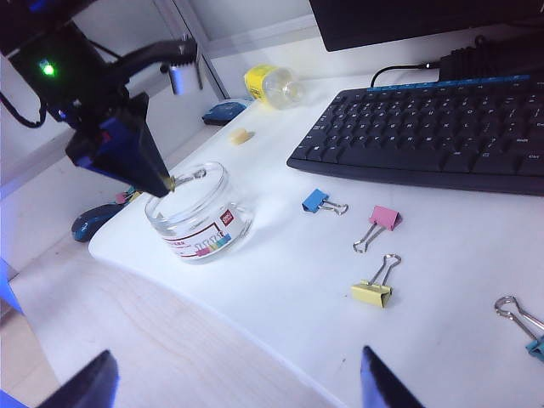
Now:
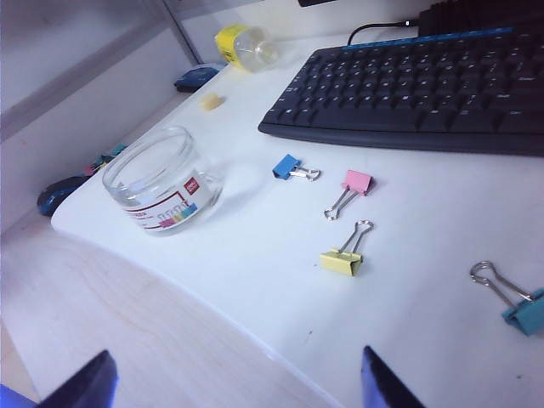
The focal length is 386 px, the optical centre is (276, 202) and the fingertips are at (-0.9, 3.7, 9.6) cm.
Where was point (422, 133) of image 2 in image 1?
[446, 173]
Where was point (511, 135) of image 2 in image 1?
[530, 177]
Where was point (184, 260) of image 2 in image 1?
[219, 287]
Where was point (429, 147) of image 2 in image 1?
[452, 186]
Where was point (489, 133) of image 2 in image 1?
[509, 175]
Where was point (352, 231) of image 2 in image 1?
[380, 264]
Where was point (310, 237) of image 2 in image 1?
[340, 269]
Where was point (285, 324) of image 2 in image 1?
[318, 351]
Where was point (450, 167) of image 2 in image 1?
[473, 205]
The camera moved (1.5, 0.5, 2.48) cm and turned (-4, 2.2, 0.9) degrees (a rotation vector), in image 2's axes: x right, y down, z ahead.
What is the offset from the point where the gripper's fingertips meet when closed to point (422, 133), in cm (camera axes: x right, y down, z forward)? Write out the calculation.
In image 1: (446, 173)
Lens distortion: small
Without the rotation = (446, 173) rotated by (4, -2.2, -0.9) degrees = (429, 144)
Disparity in y = 144 − 133 = 11 px
Pixels from centre = 144 − 202 = -58 px
Depth = (focal length × move down − pixels from centre × move ahead) ÷ disparity = (386 × 0.5 − (-58) × 2.48) ÷ 11 = (193 − (-143.84)) ÷ 11 = 336.84 ÷ 11 = 30.6 cm
Right of the camera = (x − centre x) × depth ÷ focal length = (422 − 276) × 30.6 ÷ 386 = 11.6 cm
Down from the camera = (y − centre y) × depth ÷ focal length = (133 − 202) × 30.6 ÷ 386 = -5.5 cm
From the fingertips = (right, down, depth) − fingertips = (11.6, -5.5, 30.6) − (-0.9, 3.7, 9.6) = (12.5, -9.2, 21.0) cm
If I closed now, would that point be between the fingertips? no
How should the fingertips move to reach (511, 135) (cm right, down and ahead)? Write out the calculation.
In image 1: (530, 177)
Lens distortion: small
Without the rotation = (530, 177) rotated by (4, -2.2, -0.9) degrees = (510, 147)
Disparity in y = 147 − 135 = 12 px
Pixels from centre = 147 − 202 = -55 px
Depth = (focal length × move down − pixels from centre × move ahead) ÷ disparity = (386 × 0.5 − (-55) × 2.48) ÷ 12 = (193 − (-136.4)) ÷ 12 = 329.4 ÷ 12 = 27.4 cm
Right of the camera ≈ 16.5 cm
Down from the camera ≈ -4.7 cm
From the fingertips = (right, down, depth) − fingertips = (16.5, -4.7, 27.4) − (-0.9, 3.7, 9.6) = (17.4, -8.4, 17.8) cm
If I closed now, would that point be between the fingertips? no
